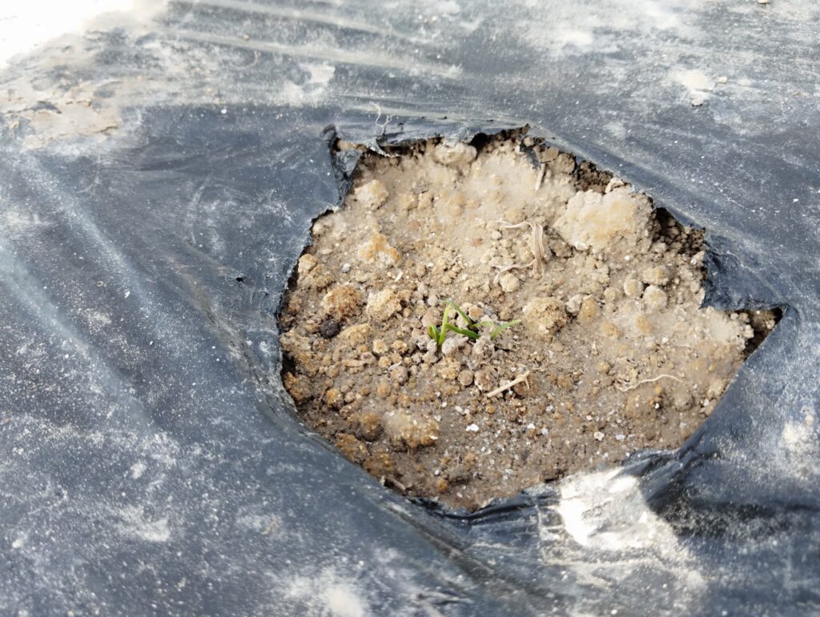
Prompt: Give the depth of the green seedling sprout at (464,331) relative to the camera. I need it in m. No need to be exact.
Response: Around 0.25 m.

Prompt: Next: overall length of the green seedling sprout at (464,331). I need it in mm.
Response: Around 24 mm.

